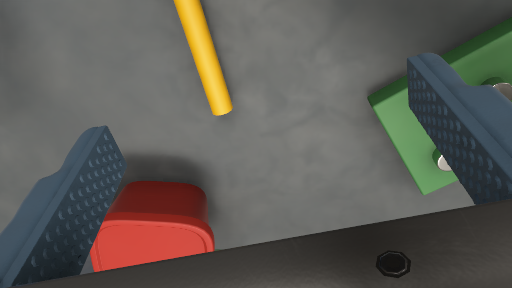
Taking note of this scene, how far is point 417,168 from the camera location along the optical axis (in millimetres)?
318

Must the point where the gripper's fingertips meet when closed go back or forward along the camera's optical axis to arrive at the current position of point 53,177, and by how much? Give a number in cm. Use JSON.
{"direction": "back", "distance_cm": 2.5}

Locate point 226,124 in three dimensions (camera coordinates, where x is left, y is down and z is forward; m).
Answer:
(0.023, -0.015, 0.315)

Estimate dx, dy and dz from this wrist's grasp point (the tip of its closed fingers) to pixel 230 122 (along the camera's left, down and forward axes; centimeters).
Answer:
(2.0, -0.6, 16.2)

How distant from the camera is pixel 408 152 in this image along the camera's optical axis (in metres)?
0.309

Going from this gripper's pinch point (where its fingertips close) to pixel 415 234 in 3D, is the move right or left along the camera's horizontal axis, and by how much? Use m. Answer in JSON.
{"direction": "right", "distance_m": 0.024}

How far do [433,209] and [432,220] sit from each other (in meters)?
0.334

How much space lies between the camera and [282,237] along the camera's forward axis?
383 millimetres

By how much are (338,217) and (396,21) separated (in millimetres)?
179

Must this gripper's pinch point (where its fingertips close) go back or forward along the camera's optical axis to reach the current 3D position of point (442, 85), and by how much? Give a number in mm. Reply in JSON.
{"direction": "back", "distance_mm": 33}

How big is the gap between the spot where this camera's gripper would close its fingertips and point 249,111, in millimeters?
158

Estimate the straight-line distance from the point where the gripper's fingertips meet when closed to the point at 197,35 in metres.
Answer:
0.129

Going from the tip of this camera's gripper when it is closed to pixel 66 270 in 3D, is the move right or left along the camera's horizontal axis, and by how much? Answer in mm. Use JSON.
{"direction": "left", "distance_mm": 52}

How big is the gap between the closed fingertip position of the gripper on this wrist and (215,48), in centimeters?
14.4

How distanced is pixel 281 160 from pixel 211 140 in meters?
0.060

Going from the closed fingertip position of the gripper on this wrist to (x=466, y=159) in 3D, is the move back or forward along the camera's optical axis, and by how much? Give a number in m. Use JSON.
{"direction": "back", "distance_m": 0.048}

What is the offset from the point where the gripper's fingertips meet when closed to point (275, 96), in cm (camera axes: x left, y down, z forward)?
(-1.5, -2.5, 15.0)

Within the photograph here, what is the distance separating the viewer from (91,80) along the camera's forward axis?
0.966ft

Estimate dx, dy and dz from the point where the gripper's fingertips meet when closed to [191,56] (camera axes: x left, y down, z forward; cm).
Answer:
(4.5, -5.1, 13.3)

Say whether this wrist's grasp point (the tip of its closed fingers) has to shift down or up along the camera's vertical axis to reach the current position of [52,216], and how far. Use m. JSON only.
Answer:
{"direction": "down", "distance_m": 0.031}
